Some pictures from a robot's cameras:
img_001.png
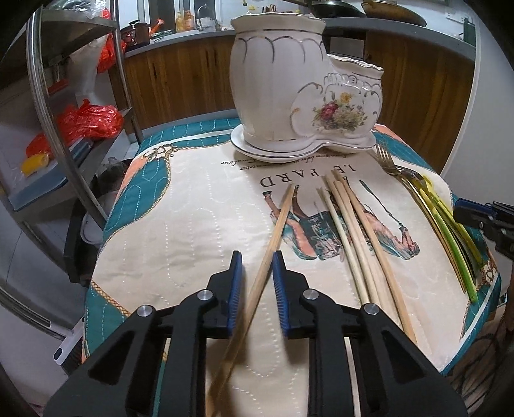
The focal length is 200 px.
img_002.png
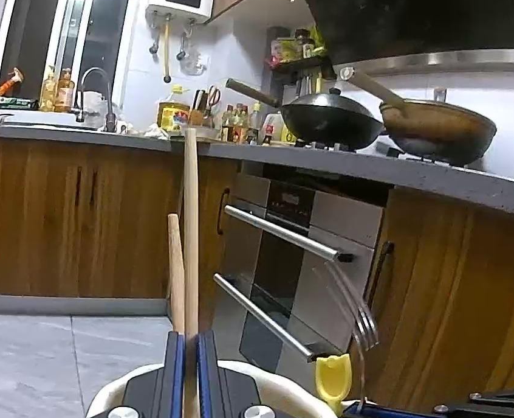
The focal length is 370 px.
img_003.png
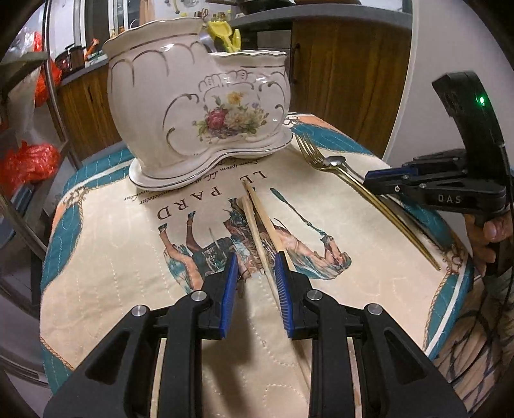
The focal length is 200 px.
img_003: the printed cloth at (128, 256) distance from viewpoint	13 cm
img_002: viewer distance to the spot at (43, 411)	81 cm
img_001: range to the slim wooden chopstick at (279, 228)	15 cm
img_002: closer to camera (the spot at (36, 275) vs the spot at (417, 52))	The spot at (417, 52)
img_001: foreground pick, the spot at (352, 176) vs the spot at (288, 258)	The spot at (288, 258)
